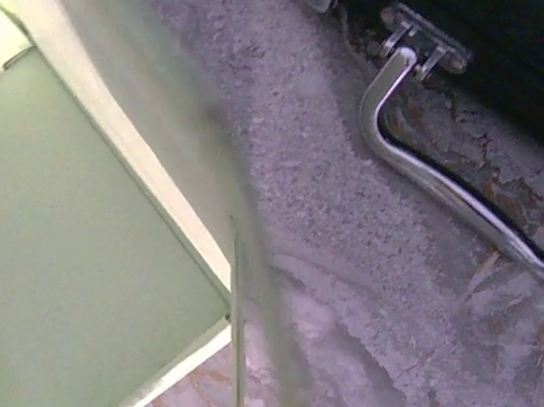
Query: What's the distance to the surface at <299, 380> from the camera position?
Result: 19.5 cm
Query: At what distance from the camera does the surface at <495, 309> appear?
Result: 20.0 cm
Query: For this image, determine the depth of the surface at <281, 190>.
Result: 21.2 cm
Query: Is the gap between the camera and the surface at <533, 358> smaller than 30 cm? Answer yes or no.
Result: yes
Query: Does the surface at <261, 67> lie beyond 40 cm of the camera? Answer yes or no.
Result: no
